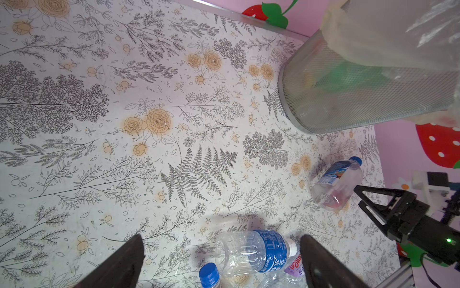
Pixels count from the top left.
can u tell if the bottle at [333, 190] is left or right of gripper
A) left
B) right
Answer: B
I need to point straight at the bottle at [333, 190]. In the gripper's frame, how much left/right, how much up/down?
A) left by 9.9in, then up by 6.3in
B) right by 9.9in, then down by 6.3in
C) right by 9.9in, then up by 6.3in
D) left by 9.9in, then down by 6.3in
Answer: B
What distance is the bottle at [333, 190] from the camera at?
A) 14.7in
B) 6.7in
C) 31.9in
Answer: A
